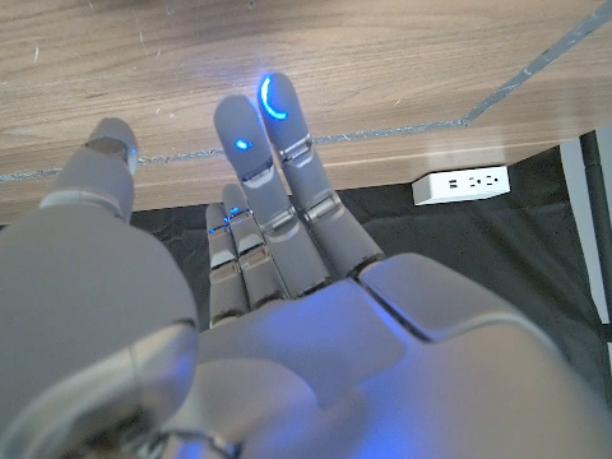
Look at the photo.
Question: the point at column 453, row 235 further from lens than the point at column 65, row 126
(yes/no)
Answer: Yes

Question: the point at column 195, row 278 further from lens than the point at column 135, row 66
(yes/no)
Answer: Yes

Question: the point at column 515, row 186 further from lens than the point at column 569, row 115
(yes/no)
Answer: Yes

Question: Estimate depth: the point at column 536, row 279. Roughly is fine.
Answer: 585 millimetres

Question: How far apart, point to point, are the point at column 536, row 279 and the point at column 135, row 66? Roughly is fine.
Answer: 687 millimetres

